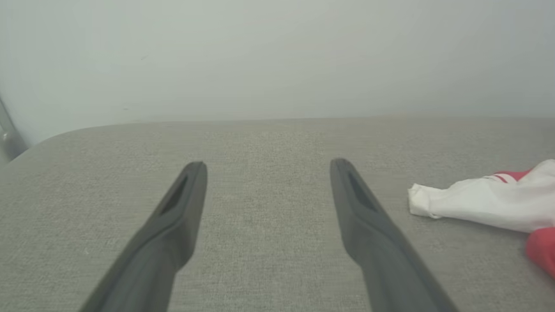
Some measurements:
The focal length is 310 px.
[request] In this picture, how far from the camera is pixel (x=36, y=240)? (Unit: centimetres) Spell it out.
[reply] Twenty-seven centimetres.
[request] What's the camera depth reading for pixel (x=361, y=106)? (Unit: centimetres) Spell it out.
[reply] Sixty-seven centimetres.
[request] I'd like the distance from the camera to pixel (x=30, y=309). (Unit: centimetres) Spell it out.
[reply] Twenty-two centimetres.
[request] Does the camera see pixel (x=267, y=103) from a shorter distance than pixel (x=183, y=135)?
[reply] Nope.
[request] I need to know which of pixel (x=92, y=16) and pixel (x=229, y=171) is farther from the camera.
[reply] Pixel (x=92, y=16).
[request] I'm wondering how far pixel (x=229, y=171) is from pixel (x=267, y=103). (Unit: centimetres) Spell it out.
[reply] Thirty-five centimetres.
